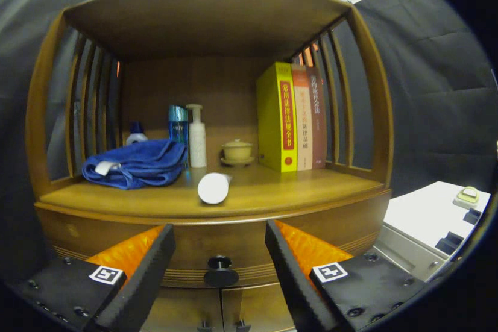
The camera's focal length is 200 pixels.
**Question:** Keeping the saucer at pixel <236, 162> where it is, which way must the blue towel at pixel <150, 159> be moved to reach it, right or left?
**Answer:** right

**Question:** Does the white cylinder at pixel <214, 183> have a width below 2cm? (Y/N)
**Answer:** N

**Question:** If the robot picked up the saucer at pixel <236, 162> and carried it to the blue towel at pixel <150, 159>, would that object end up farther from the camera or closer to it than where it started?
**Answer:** closer

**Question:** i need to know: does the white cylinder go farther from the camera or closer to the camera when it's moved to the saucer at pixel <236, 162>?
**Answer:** farther

